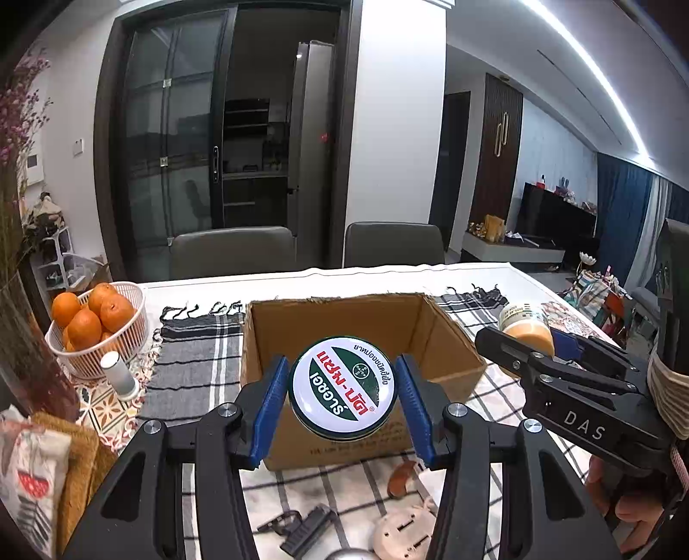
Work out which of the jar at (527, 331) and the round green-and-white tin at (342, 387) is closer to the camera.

the round green-and-white tin

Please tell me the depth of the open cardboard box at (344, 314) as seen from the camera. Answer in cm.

33.2 centimetres

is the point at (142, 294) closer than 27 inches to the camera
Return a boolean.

true

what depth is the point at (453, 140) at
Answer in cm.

267.2 centimetres

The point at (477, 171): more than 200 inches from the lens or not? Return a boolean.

false

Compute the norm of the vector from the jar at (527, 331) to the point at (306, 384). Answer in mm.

126 millimetres

